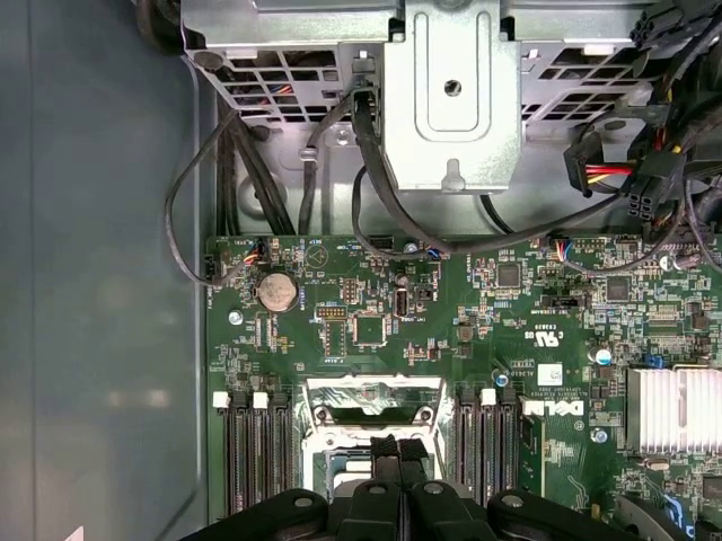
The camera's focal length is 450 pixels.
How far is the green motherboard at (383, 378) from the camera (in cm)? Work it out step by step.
True size: about 22.8 cm
Endpoints: (208, 373), (631, 387)
Apparent size = sqrt((631 - 208)^2 + (387 - 373)^2) = 423 px
Distance = focal length * true size / apparent size = 450 * 22.8 / 423 = 24.3 cm
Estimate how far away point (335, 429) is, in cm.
22.7
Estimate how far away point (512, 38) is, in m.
0.16
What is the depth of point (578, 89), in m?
0.20
